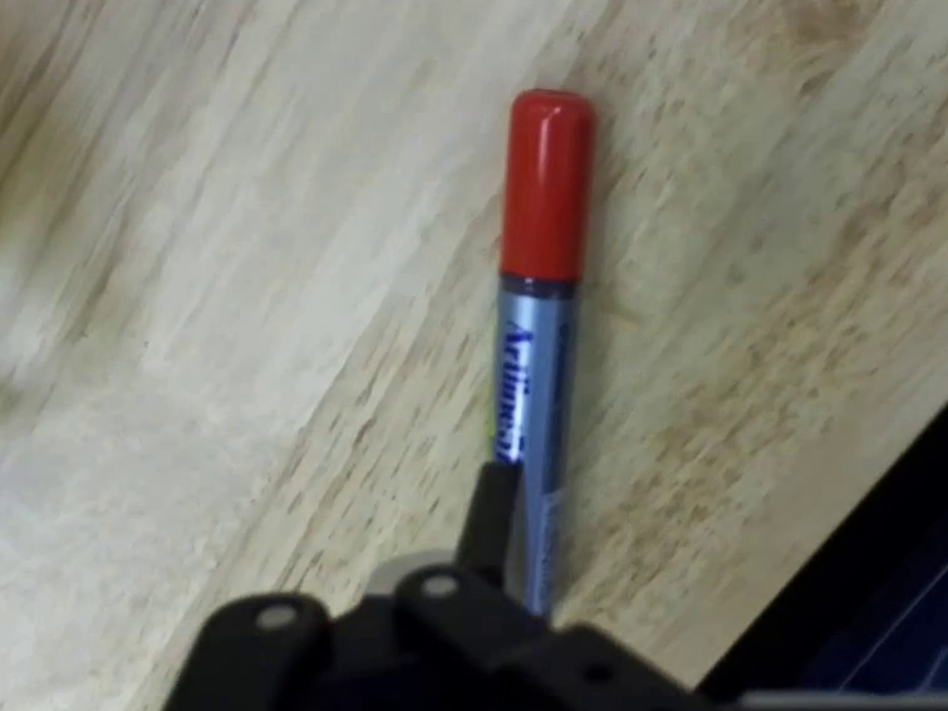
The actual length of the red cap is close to 3.7 cm.
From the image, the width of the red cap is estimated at 1.6 cm.
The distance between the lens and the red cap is 18.2 cm.
